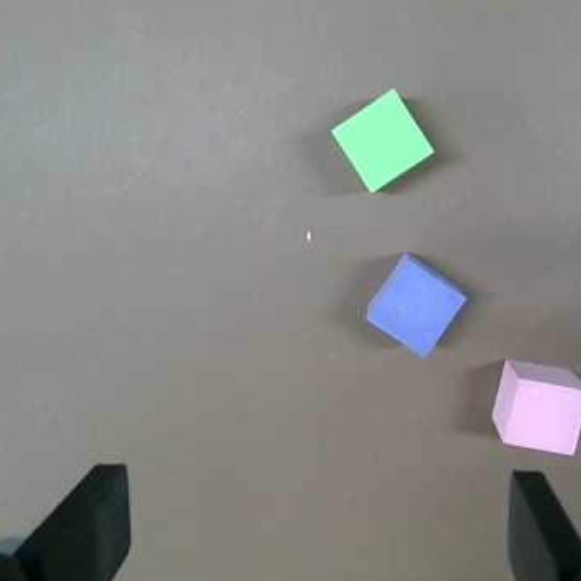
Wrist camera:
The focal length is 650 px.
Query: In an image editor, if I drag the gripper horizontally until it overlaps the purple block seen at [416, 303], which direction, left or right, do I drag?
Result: right
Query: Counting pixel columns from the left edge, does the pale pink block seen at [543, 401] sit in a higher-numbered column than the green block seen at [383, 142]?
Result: yes
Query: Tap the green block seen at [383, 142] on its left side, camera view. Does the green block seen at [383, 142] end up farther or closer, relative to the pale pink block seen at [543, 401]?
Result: closer
